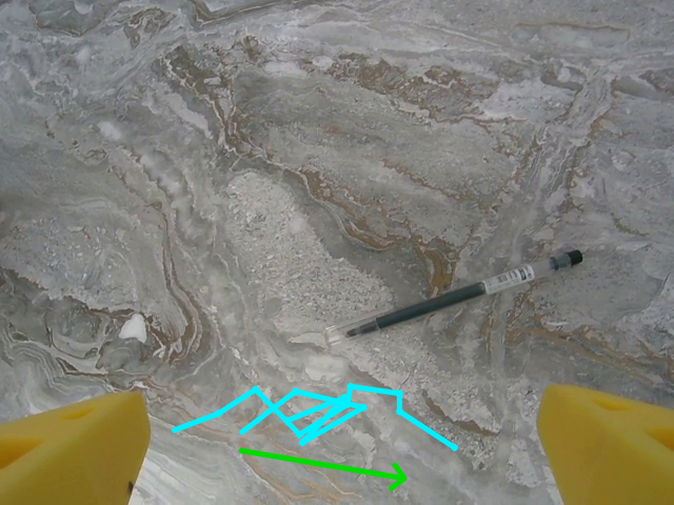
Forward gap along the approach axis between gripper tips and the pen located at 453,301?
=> 11.9 cm
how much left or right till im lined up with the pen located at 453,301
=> right 6.1 cm
